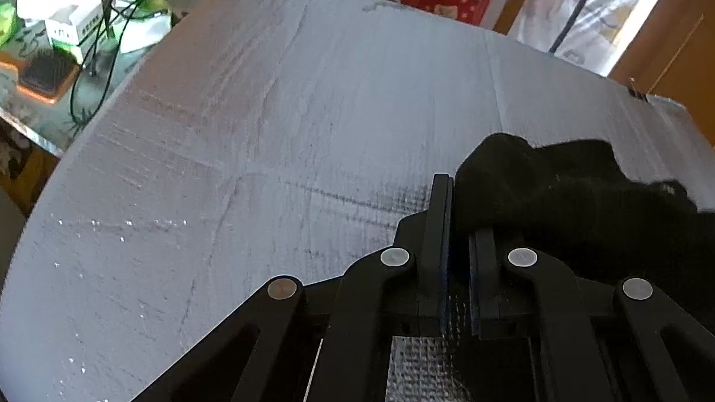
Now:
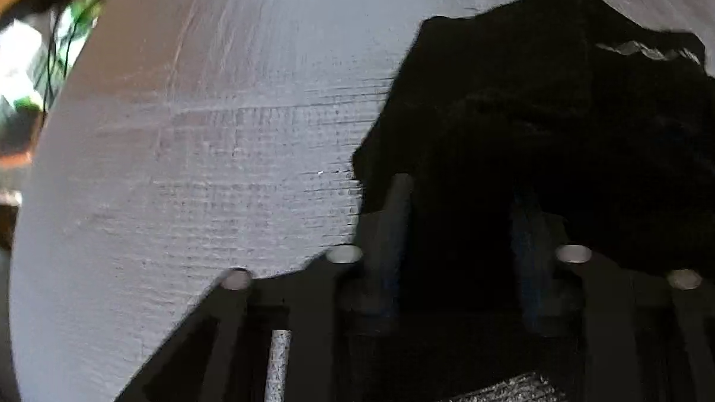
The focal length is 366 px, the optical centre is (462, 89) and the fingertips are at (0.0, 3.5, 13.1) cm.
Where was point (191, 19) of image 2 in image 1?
[273, 82]
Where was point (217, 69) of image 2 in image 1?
[295, 145]
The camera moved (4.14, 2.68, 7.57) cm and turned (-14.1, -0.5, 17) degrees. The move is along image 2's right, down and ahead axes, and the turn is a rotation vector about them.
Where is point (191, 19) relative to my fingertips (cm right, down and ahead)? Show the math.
In image 1: (273, 82)
Lens distortion: too large to triangulate
Depth by eye ≈ 23.8 cm
Right of the camera ≈ -22.4 cm
Down from the camera ≈ -5.8 cm
Offset = (right, down, depth) - fingertips = (-22.4, -5.8, 23.8) - (0.0, 3.5, 13.1) = (-22.4, -9.3, 10.7) cm
Between the fingers? no
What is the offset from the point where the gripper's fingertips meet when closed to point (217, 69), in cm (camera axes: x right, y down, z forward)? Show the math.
In image 1: (295, 145)
Lens distortion: too large to triangulate
Depth by eye ≈ 20.7 cm
Right of the camera ≈ -16.6 cm
Down from the camera ≈ -1.4 cm
Offset = (right, down, depth) - fingertips = (-16.6, -1.4, 20.7) - (0.0, 3.5, 13.1) = (-16.6, -4.9, 7.6) cm
Between the fingers? no
